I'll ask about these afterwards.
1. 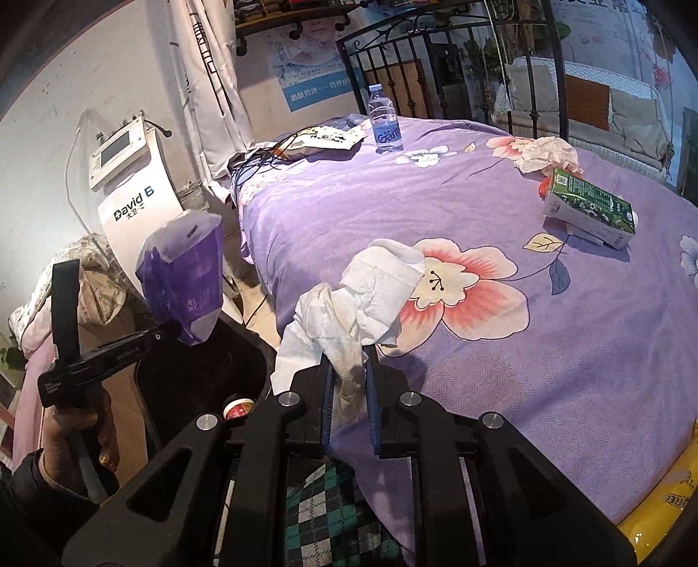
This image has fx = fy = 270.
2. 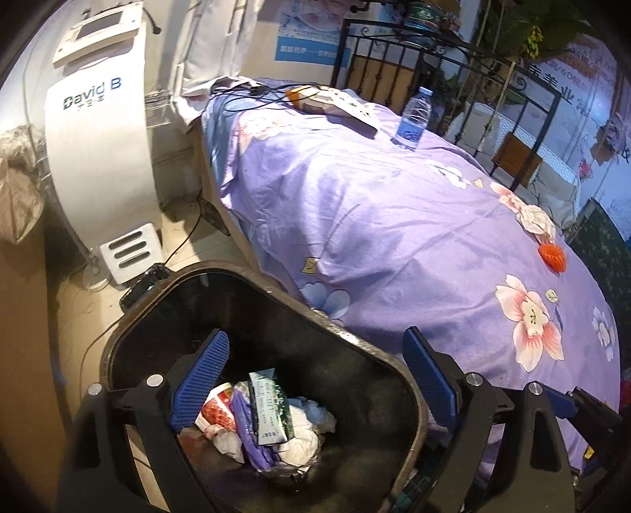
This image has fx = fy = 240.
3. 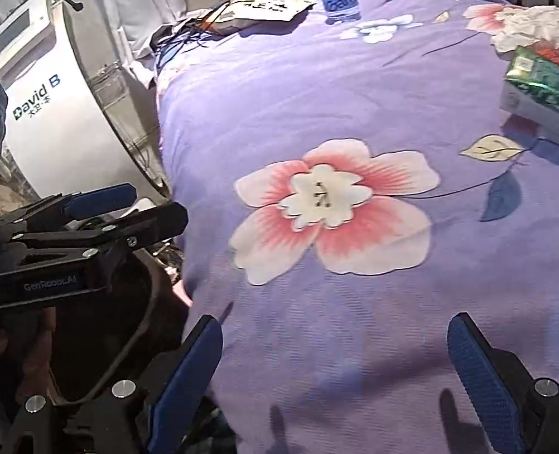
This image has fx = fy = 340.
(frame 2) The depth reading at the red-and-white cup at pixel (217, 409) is 32.4 cm.
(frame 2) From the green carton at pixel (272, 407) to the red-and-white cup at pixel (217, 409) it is 10.7 cm.
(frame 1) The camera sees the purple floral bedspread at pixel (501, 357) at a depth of 16.1 cm.
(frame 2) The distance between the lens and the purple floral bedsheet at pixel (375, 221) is 29.2 cm.
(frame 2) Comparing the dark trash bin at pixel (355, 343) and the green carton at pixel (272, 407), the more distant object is the green carton.
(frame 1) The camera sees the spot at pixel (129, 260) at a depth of 77.7 cm.
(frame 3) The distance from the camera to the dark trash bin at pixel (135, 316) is 33.0 cm.
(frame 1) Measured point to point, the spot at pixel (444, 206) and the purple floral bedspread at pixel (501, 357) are 23.2 cm apart.
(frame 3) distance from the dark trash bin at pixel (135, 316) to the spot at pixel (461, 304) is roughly 30.5 cm
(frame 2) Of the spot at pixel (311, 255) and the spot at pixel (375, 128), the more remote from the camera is the spot at pixel (375, 128).
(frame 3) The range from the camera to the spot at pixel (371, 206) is 22.3 cm.
